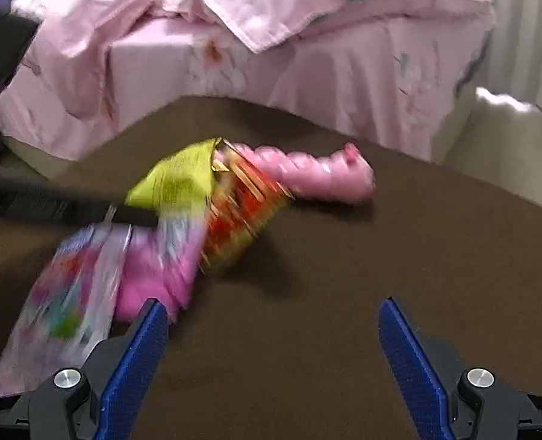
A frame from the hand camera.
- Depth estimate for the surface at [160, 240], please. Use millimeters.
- 210 millimetres.
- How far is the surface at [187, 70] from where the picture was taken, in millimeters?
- 444 millimetres.
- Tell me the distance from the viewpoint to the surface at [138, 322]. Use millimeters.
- 101 millimetres.
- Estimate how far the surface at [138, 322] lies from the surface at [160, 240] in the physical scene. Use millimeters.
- 114 millimetres.
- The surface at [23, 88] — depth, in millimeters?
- 908 millimetres.
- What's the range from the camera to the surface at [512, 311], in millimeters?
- 193 millimetres.
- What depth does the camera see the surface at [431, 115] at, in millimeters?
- 607 millimetres.
